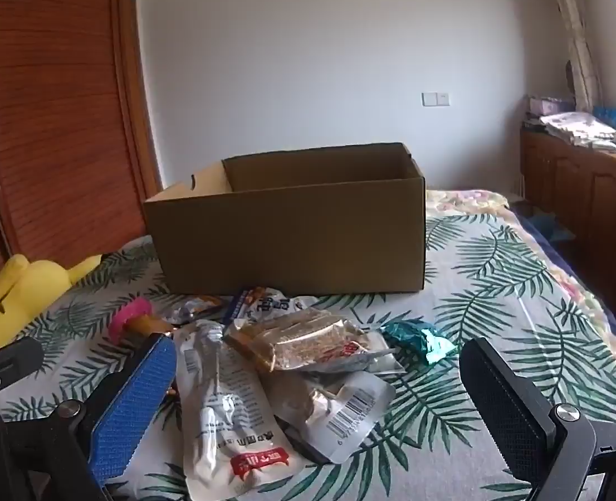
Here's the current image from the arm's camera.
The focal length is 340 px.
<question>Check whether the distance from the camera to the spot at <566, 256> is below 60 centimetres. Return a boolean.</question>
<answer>false</answer>
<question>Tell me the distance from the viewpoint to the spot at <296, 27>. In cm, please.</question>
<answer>183.7 centimetres.</answer>
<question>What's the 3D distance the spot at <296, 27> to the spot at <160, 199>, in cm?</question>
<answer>Approximately 198.0 centimetres.</answer>
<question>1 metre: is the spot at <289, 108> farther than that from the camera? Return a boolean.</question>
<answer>true</answer>
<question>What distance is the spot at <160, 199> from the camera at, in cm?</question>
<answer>Approximately 38.7 centimetres.</answer>
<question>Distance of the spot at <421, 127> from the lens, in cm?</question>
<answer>The spot at <421, 127> sits about 200.3 centimetres away.</answer>
